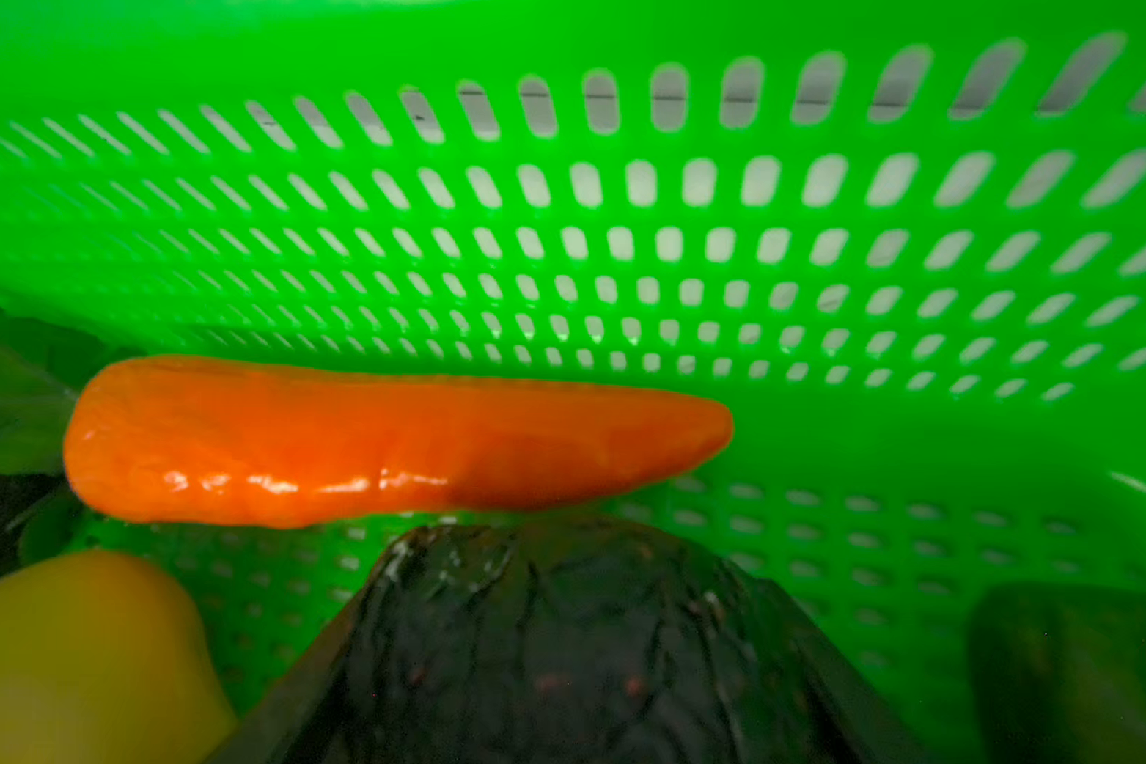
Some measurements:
- Relative to the orange carrot, is the camera's pointing error a leftward one?
1. yes 2. no
- 2.
- Swinging the camera to the right, is the orange carrot lost from view earlier or later than the middle of the current shot?
1. later 2. earlier
- 2.
